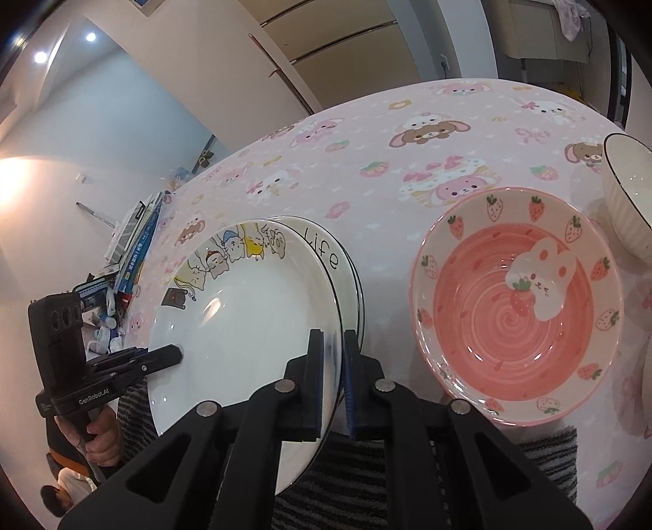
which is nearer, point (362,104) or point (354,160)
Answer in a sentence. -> That would be point (354,160).
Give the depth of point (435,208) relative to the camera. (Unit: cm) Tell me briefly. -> 19.2 cm, roughly.
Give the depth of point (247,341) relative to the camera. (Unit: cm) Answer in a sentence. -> It's 17.6 cm away.
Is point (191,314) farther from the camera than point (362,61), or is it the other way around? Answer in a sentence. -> I'd go with point (362,61).
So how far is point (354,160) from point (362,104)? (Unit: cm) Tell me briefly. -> About 14.5 cm, straight-line.
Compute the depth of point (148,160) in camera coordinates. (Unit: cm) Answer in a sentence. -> It's 215.8 cm away.
